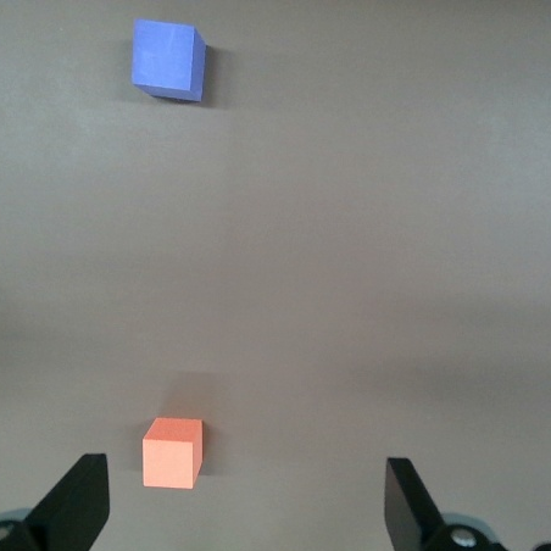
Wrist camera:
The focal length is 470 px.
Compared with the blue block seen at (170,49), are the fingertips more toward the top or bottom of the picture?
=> bottom
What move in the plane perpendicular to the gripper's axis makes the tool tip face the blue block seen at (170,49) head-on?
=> 0.097 meters left, then 0.266 meters up
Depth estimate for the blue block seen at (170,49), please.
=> 0.463 meters
